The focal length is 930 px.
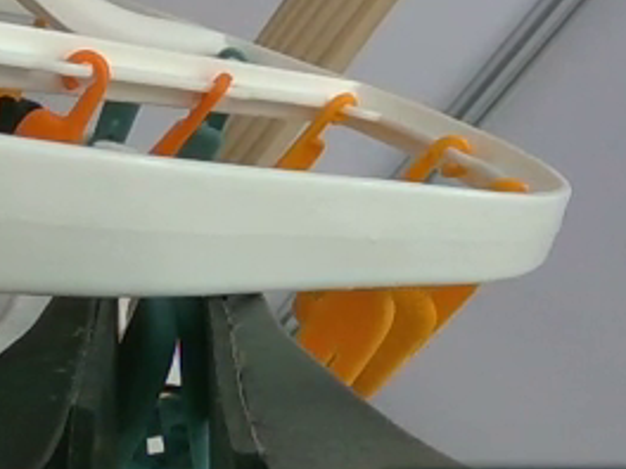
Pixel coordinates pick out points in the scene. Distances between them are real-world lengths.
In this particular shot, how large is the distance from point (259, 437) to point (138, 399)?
0.198 ft

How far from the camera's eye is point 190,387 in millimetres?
132

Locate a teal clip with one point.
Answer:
(169, 408)

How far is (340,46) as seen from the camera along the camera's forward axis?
0.439 metres

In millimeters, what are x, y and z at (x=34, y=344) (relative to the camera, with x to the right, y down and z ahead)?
(-31, 12, 101)

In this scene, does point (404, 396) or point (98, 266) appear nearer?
point (98, 266)

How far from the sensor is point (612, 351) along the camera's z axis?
3.186 ft

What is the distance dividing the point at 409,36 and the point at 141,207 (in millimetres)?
851

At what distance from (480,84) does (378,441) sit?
1.008m

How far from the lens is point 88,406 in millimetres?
88

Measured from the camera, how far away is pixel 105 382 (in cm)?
10.5

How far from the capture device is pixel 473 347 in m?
1.061

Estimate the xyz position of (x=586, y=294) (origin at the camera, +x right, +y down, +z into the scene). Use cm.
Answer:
(26.9, 5.8, 99.1)

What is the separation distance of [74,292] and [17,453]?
32 mm

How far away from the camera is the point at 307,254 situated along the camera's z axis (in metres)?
0.125

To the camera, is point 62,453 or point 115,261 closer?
point 62,453

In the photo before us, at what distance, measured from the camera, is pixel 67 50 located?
21.8 centimetres

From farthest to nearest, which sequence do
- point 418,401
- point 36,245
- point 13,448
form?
point 418,401
point 36,245
point 13,448
